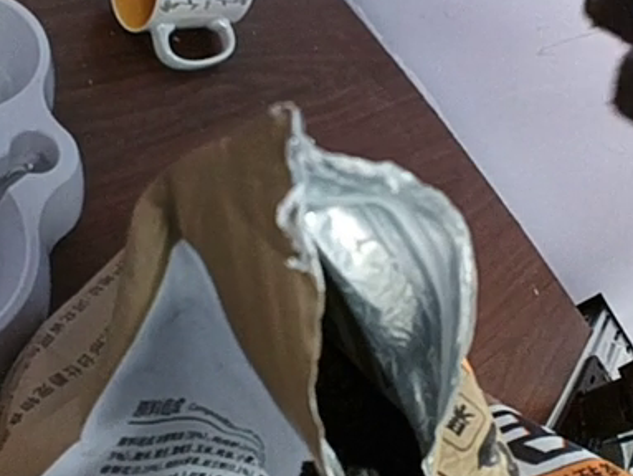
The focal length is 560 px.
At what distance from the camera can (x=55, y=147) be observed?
0.33m

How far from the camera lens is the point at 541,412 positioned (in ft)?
1.79

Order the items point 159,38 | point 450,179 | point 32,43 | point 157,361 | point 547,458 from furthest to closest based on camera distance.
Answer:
point 450,179
point 159,38
point 32,43
point 547,458
point 157,361

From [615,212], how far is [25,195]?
0.68m

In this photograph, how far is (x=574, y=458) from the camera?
154mm

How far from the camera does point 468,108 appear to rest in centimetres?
74.8

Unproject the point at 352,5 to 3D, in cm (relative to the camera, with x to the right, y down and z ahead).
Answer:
(5.4, -35.2, 79.5)

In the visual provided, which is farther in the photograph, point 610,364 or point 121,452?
point 610,364

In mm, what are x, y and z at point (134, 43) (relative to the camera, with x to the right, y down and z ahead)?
(-172, -181, 484)

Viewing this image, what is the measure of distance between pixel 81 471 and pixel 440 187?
0.58m

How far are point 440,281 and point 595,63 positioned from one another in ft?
2.15

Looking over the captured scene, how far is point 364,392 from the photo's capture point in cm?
12.0

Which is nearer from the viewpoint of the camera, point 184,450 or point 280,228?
point 280,228

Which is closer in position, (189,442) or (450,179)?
(189,442)

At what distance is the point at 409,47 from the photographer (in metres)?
0.77

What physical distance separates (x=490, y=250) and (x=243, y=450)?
1.900ft

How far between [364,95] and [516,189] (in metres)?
0.26

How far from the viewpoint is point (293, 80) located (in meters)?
0.59

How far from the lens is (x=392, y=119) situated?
659 mm

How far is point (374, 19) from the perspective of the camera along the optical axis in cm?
79.0

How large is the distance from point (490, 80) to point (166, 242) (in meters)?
0.71

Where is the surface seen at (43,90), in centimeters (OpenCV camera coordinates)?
(-18.8, -9.9, 34.3)

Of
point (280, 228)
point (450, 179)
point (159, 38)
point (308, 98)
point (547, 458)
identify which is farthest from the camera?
point (450, 179)
